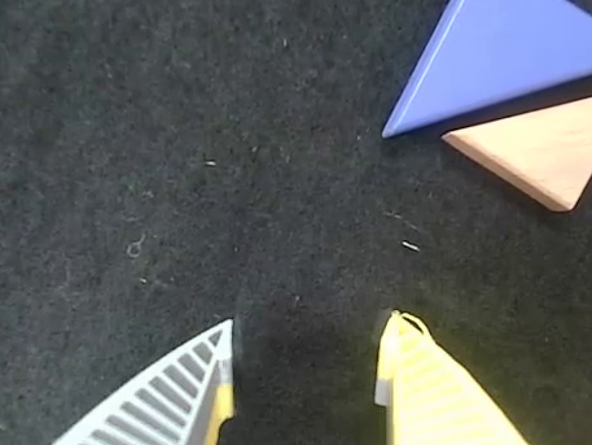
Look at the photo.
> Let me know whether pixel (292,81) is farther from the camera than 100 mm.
yes
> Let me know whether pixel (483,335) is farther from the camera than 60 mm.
yes
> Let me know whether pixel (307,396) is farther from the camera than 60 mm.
yes
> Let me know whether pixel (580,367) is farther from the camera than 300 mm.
no
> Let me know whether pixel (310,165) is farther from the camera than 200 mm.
no
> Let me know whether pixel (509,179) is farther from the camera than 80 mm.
yes
